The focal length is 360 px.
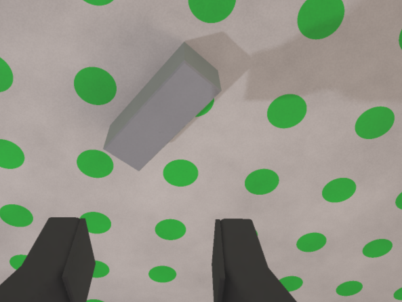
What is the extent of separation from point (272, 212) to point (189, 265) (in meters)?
0.073

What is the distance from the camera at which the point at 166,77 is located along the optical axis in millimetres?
147

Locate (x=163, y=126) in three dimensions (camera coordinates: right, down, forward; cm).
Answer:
(-1.7, -1.0, 16.0)

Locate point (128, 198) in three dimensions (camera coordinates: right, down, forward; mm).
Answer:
(-43, 28, 214)

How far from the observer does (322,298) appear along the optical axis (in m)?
0.285

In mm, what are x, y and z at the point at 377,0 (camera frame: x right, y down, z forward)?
(74, -63, 153)

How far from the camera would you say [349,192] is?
218mm

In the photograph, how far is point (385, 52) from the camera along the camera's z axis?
16.7 centimetres

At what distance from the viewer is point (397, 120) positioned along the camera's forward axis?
189 mm

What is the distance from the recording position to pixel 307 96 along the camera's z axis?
178 millimetres

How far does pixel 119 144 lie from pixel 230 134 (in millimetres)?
59

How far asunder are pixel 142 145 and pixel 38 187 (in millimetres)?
82

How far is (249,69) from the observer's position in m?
0.169

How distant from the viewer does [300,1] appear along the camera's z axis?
0.151 m

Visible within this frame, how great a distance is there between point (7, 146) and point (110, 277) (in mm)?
122

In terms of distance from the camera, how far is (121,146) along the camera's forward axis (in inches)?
6.50
